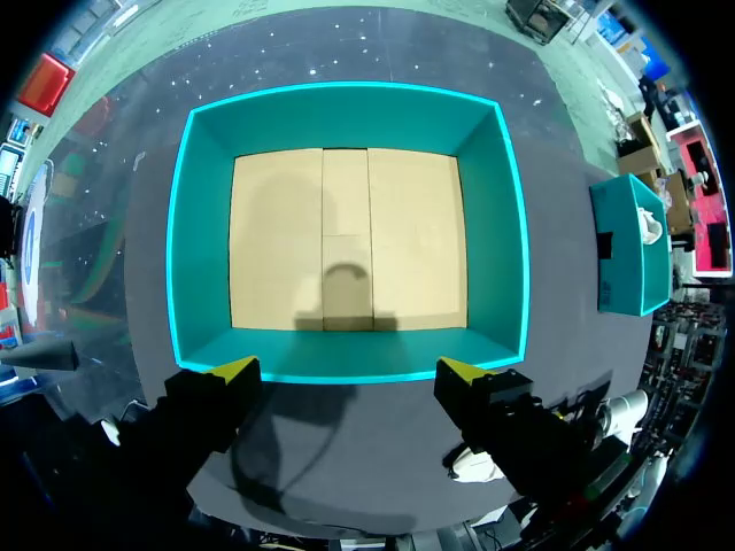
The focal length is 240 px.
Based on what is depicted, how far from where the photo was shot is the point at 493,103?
204 mm

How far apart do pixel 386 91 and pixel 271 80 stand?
280mm

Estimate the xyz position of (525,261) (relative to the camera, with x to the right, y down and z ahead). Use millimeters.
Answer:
(171, -14, 207)

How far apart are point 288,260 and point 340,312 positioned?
0.340 ft

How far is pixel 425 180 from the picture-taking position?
0.337 metres

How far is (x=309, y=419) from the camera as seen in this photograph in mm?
340

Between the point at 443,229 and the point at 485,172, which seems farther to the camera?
the point at 443,229

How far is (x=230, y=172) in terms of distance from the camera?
1.044 feet

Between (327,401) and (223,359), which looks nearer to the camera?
(223,359)

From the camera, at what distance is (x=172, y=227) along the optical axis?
0.196 m

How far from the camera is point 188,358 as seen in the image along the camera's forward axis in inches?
8.07

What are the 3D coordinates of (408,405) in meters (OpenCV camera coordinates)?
(0.080, 0.211, 0.345)

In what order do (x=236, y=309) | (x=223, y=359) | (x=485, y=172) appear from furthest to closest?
(x=236, y=309), (x=485, y=172), (x=223, y=359)

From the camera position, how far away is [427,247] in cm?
33.9

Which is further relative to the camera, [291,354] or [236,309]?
[236,309]

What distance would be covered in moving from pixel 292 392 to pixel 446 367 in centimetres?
31.7

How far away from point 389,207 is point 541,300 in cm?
32.3

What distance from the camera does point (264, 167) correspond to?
32.7cm

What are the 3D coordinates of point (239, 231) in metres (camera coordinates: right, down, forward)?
(-0.178, -0.064, 0.329)

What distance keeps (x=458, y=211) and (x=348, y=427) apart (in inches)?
15.19

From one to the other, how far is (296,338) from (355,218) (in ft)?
0.592

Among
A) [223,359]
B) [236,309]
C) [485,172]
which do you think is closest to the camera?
[223,359]

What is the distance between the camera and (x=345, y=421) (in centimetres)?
34.2
